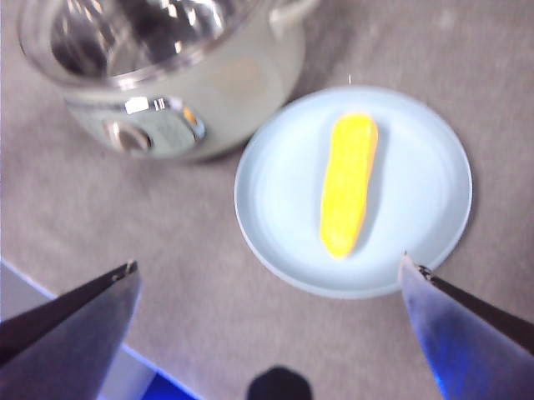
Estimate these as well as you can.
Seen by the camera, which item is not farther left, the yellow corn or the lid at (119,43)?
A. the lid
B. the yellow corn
B.
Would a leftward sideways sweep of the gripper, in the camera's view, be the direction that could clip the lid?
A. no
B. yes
B.
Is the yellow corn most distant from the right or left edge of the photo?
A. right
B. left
B.
